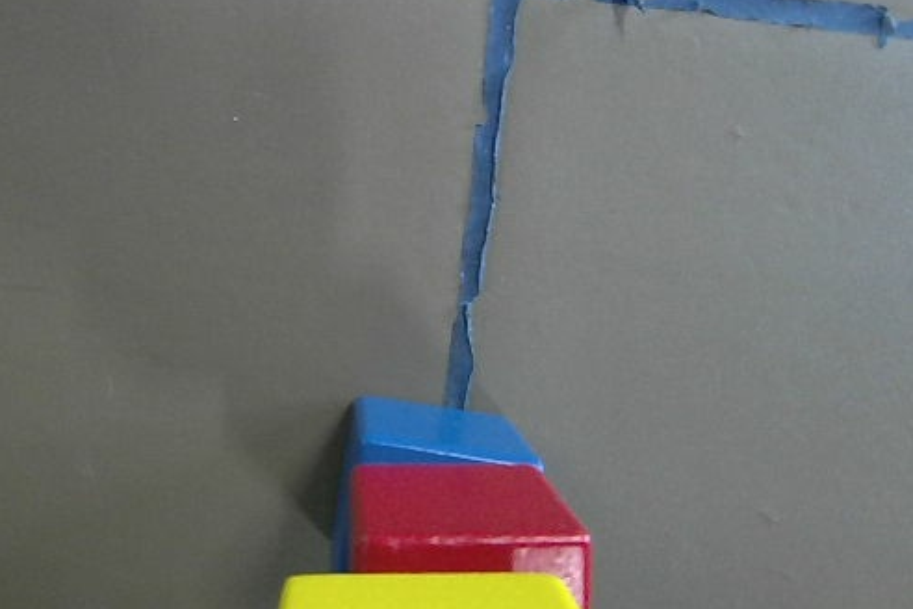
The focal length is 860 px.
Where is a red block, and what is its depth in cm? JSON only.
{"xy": [424, 518], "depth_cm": 18.6}
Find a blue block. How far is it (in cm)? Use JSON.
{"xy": [394, 431], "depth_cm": 24.2}
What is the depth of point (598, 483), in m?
0.282
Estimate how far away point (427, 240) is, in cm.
27.6
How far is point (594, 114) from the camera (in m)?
0.277
